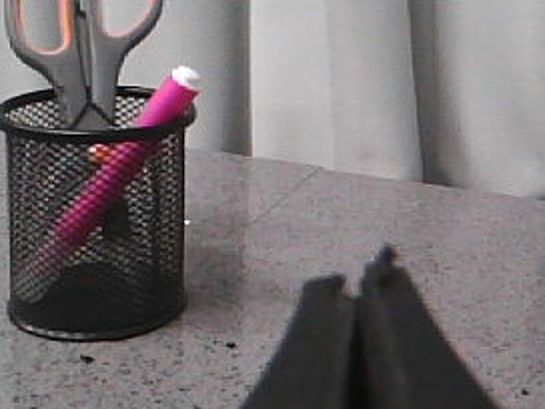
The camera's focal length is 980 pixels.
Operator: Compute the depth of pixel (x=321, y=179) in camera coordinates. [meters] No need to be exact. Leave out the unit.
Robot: 0.69
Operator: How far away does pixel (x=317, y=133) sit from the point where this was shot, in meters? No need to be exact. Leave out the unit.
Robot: 0.71
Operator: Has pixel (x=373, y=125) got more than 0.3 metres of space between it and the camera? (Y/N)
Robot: Y
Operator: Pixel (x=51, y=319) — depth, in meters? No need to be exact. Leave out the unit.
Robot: 0.46
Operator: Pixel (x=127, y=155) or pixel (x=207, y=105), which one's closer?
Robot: pixel (x=127, y=155)
